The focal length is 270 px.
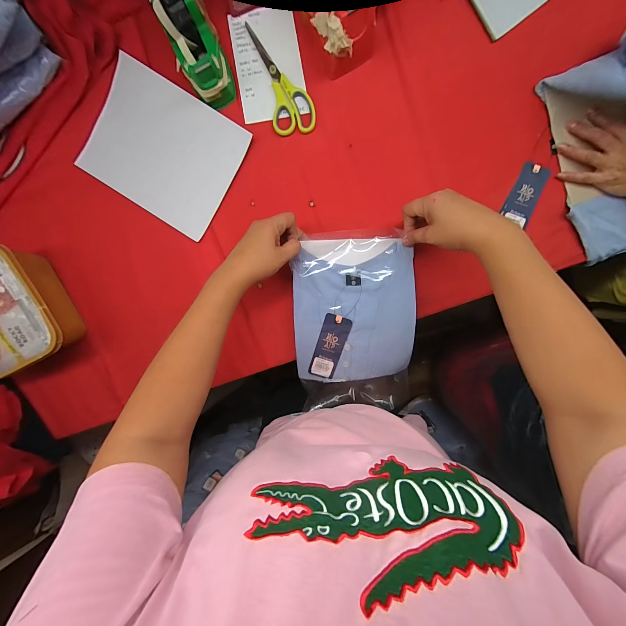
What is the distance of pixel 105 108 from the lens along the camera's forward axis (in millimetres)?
479

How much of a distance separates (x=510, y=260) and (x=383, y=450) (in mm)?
258

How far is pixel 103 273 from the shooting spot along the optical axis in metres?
0.494

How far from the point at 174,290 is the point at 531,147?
66.2cm

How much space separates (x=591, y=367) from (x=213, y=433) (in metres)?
1.188

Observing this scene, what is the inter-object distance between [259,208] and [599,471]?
52.7 cm

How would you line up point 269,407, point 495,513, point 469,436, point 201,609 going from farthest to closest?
1. point 269,407
2. point 469,436
3. point 495,513
4. point 201,609

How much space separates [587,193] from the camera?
451mm

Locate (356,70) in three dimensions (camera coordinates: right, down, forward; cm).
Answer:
(7.0, -39.5, 44.2)

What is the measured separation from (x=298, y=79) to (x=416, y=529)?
1.996ft

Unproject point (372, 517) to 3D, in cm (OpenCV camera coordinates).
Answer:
(4.8, 16.2, 21.5)

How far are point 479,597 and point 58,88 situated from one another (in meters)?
0.810

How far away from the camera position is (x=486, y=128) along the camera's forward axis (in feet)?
1.478

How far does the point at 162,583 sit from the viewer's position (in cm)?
18.7

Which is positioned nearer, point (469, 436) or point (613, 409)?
point (613, 409)

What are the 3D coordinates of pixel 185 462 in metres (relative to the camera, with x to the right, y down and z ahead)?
(-0.150, 0.175, 0.318)

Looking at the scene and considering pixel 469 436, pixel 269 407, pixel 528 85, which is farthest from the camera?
pixel 269 407

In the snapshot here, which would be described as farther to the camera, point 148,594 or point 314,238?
point 314,238

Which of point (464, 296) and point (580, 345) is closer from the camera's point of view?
point (580, 345)

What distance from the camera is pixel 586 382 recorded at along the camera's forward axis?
0.264 meters

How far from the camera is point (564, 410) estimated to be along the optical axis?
0.276 metres

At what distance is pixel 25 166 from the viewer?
49.3 cm

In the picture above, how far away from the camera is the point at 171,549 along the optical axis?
214mm
